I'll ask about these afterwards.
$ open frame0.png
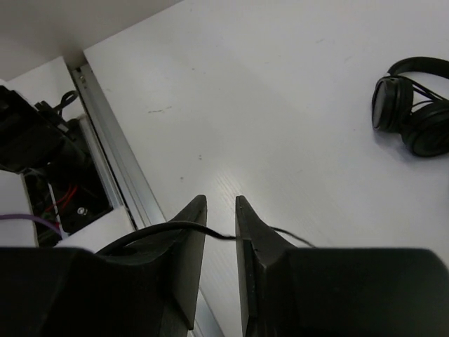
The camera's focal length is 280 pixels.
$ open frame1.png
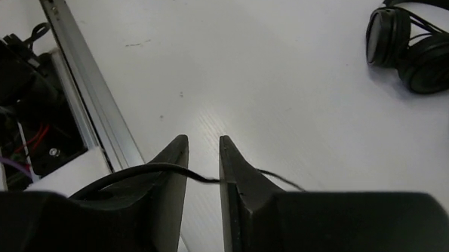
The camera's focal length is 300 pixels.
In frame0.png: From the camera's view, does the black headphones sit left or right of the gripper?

Right

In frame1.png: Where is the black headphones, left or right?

Right

